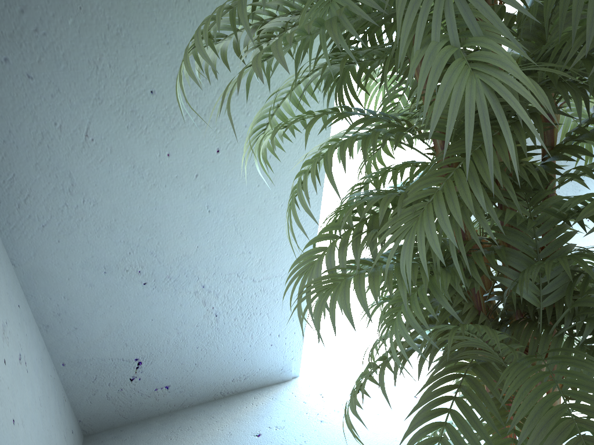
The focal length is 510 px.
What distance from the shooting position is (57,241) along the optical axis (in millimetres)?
1728

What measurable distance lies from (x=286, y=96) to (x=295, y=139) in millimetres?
716

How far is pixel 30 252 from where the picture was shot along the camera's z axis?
1.72 metres

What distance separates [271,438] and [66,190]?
1.35 m

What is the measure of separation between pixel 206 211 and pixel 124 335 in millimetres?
696

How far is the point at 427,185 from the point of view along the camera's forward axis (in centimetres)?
76

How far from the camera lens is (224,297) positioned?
2.20 m

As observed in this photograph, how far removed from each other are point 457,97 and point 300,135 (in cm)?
128

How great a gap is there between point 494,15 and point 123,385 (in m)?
2.28

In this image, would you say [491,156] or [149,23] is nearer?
[491,156]

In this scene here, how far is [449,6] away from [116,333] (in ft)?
6.30

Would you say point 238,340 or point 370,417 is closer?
point 370,417

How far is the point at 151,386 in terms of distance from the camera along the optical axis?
2429mm

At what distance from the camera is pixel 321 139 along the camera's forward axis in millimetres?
1831

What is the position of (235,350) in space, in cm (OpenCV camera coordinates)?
(-29, 62, 248)

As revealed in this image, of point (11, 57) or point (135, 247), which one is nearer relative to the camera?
point (11, 57)

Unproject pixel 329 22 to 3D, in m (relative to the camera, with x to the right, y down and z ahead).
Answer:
(0.04, -0.27, 0.70)

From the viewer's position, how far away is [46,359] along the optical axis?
6.54 ft

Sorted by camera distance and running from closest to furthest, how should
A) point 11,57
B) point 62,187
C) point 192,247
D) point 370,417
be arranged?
point 11,57
point 62,187
point 192,247
point 370,417

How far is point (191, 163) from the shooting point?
171 cm

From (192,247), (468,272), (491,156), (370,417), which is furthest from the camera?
(370,417)

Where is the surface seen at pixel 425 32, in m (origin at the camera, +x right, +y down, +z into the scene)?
(0.15, -0.23, 0.62)

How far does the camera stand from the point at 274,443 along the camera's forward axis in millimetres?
2182
